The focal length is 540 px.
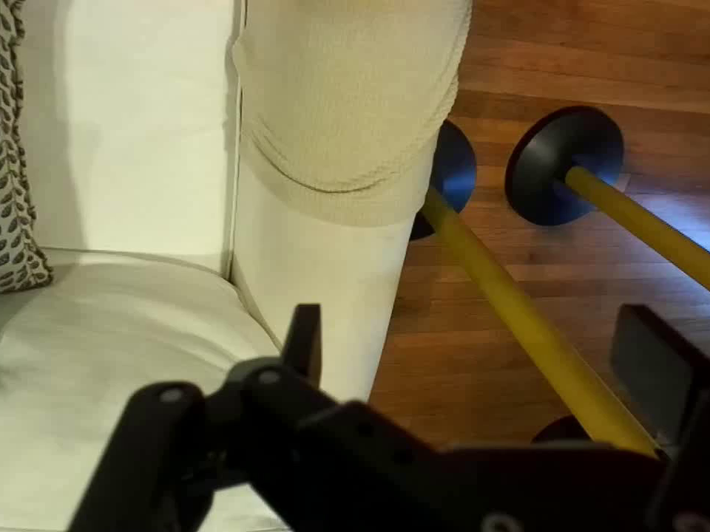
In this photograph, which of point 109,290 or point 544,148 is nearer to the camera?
point 109,290

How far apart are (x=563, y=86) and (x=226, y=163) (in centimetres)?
123.1

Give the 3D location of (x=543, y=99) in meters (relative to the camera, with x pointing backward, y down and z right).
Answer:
(-1.636, -0.505, 0.569)

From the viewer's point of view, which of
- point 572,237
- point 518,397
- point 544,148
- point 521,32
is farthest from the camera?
point 518,397

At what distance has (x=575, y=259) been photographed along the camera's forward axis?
2.008 metres

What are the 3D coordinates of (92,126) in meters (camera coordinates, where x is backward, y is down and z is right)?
(-0.719, -0.183, -0.345)

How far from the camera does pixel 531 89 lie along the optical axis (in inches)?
63.37

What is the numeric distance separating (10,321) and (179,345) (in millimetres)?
197

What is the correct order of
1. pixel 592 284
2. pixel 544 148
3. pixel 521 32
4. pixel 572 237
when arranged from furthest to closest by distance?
1. pixel 592 284
2. pixel 572 237
3. pixel 544 148
4. pixel 521 32

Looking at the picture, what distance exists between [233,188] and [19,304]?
31.5 cm

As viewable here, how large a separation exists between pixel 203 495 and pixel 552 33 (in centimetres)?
169.9

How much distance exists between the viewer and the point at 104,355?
654 millimetres

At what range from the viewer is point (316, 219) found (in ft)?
2.216

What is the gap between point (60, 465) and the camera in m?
0.562

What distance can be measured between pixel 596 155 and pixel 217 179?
137.4cm

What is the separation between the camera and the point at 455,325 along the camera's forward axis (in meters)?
2.016

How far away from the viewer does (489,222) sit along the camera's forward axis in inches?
72.08

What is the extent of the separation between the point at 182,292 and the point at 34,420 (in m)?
0.254

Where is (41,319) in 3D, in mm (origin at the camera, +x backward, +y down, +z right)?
(-677, 66, -386)

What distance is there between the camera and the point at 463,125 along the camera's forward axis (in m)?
1.619

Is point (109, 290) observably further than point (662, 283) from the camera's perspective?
No

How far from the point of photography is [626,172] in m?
1.851

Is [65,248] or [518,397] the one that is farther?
[518,397]
